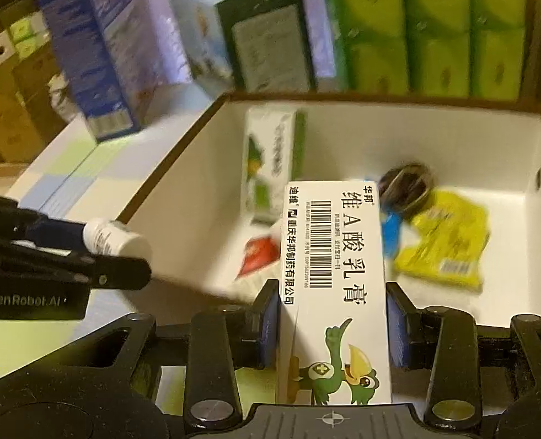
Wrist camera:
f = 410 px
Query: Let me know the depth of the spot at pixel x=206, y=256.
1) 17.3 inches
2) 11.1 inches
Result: 1
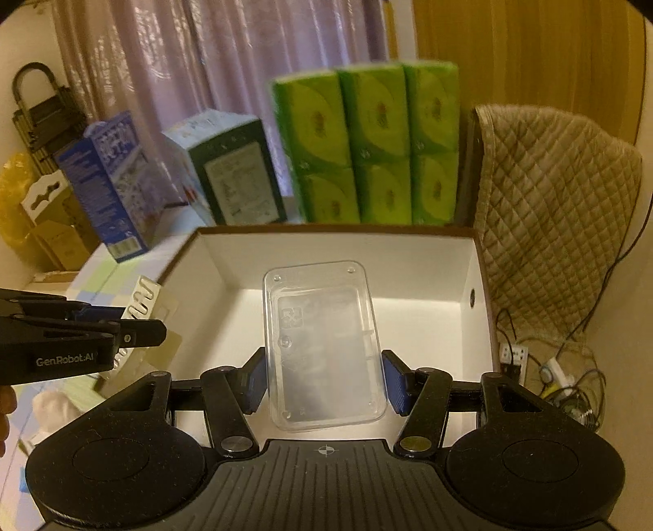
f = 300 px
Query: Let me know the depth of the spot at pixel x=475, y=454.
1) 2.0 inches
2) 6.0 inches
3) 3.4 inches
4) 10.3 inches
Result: 1
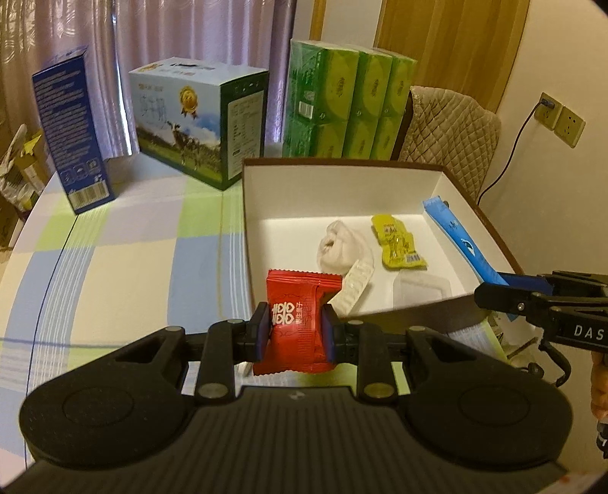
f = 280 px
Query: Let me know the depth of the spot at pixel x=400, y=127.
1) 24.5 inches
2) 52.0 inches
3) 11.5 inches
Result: 1
